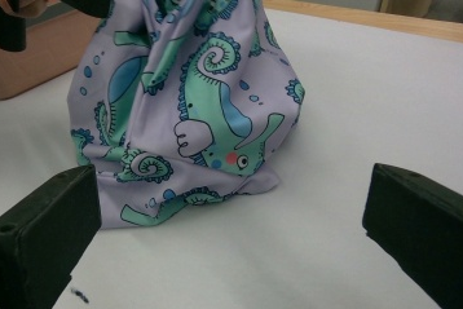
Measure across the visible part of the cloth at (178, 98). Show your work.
Actual size ≈ 17.1 cm
Opposite edges: (71, 131), (290, 65)
Size in pixels = √((290 - 71)² + (131 - 65)²) = 229 px
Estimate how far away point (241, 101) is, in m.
0.180
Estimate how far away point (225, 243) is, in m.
0.180
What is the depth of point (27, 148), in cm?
29.7
